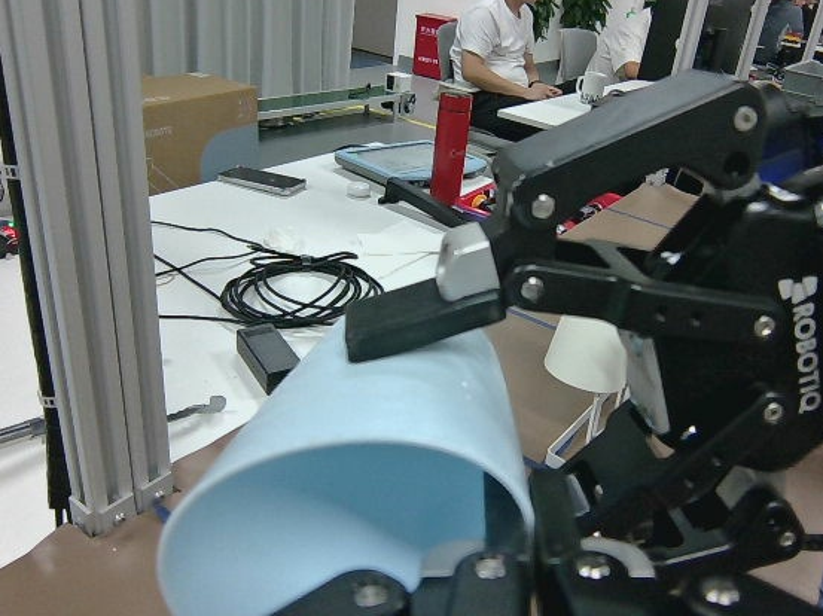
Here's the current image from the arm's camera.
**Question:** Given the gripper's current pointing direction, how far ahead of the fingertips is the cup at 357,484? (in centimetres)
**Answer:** 2.5 centimetres

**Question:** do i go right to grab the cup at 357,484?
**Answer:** No

